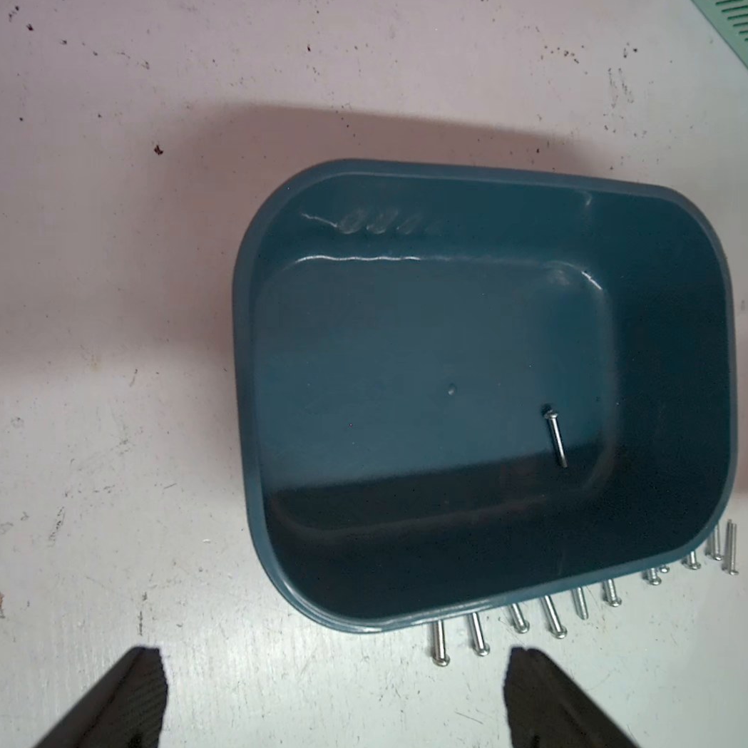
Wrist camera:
Query: fingertips to the screw located at (555, 622), forward component along the gripper's axis only?
Result: 5.3 inches in the pointing direction.
Query: Would lining up on the screw located at (555, 622) mean heading right? Write 1 for yes and 0 for no.
Result: 1
